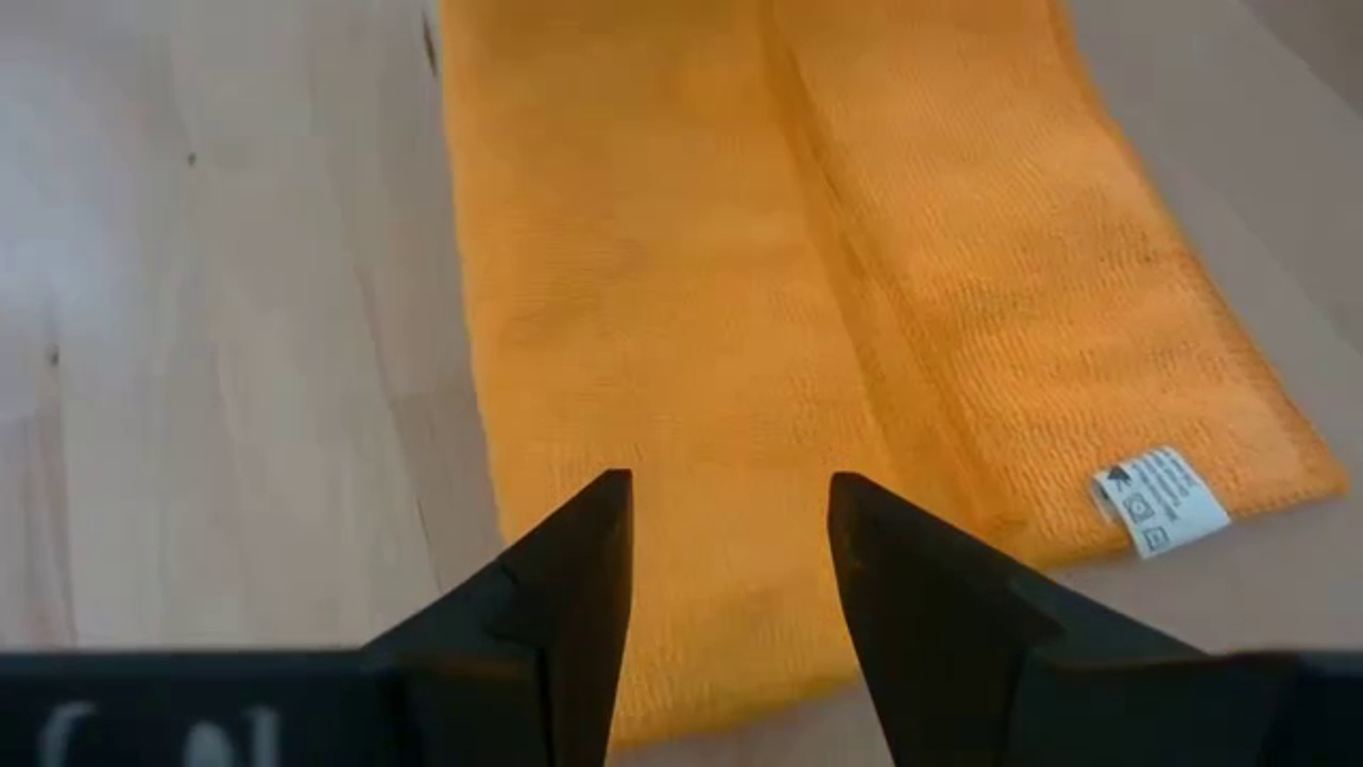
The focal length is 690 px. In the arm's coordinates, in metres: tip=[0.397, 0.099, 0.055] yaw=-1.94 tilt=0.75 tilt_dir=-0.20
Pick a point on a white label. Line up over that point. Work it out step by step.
White label: at (1161, 495)
Where the gripper would land: (764, 555)
Offset right in the image ≈ 0.095 m
Offset up in the image ≈ 0.013 m
Image right, in the arm's axes = (cos(yaw), sin(yaw)) = (cos(-1.94), sin(-1.94)) = (-0.361, -0.933)
Image up, in the arm's axes = (-sin(yaw), cos(yaw)) = (0.933, -0.361)
Move = offset right × image right + offset up × image up = 0.095 × (-0.361, -0.933) + 0.013 × (0.933, -0.361) = (-0.022, -0.093) m
New position = tip + move = (0.397, 0.099) + (-0.022, -0.093) = (0.375, 0.006) m
Distance to move = √((-0.022)² + (-0.093)²) = 0.096 m
Lined up already (within 0.02 m)? 0.096 ≥ 0.02, so no
